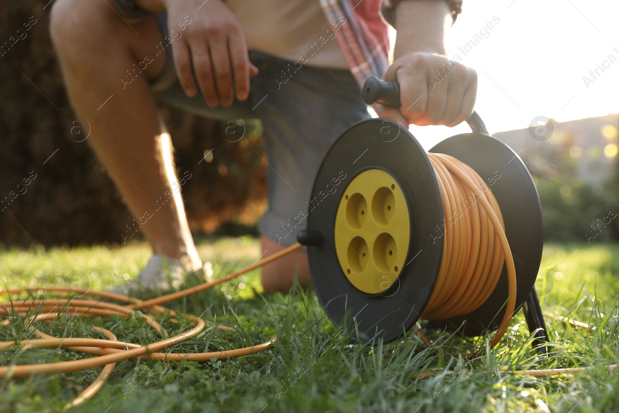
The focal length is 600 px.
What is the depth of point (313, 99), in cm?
106.6
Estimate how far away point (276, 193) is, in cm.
116.4
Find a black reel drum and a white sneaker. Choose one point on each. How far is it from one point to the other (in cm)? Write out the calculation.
Black reel drum: pixel (410, 225), depth ≈ 61.5 cm
White sneaker: pixel (161, 276), depth ≈ 96.2 cm
Difference in the image plane ≈ 35.4 cm
Depth difference = 96.2 - 61.5 = 34.7 cm
Distance = √(difference in the image plane² + depth difference²) = √(35.4² + 34.7²) = 49.6 cm
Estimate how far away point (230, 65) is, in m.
0.818
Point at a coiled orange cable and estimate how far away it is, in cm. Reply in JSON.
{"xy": [470, 245], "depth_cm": 62.6}
